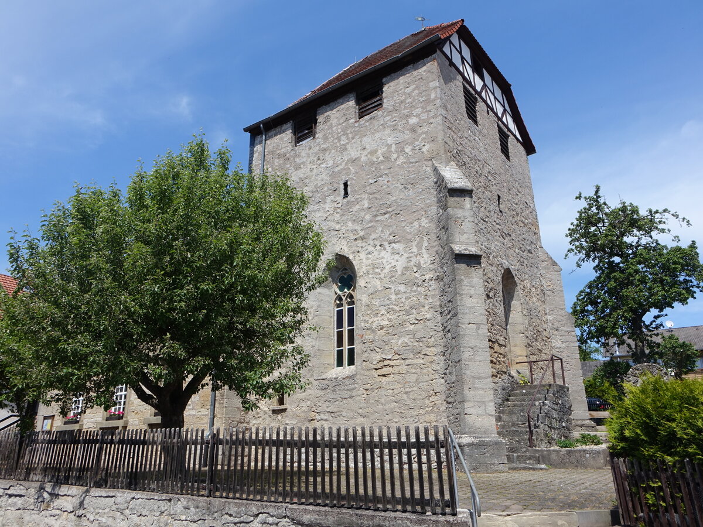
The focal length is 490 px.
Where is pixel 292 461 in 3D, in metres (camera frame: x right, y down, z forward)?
(-0.76, 2.51, 6.24)

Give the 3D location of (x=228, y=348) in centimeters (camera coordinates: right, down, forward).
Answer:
(-219, 151, 877)

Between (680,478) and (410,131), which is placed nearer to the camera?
(680,478)

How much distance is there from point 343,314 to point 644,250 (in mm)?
14769

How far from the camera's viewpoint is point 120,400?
16.5 metres

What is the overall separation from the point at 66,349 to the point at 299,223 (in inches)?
201

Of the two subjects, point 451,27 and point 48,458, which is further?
point 451,27

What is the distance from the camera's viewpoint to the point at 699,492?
4.71m

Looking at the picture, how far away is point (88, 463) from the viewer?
28.1ft

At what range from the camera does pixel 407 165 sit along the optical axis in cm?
1305

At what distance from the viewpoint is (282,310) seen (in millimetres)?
9367

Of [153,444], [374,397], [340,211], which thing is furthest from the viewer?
[340,211]

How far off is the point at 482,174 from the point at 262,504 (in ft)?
36.0

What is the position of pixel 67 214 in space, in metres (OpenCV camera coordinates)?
(-5.57, -0.96, 9.64)

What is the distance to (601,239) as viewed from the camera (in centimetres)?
2152

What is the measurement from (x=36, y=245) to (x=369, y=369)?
7.61 metres

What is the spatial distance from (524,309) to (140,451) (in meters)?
10.9

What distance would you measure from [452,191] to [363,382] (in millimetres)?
5063

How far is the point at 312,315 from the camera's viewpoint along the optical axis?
13.5 metres

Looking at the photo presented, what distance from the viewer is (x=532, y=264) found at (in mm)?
16078

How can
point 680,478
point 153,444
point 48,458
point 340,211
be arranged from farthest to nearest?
point 340,211
point 48,458
point 153,444
point 680,478

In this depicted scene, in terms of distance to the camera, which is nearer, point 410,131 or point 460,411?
point 460,411

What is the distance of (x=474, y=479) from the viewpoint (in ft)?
27.6
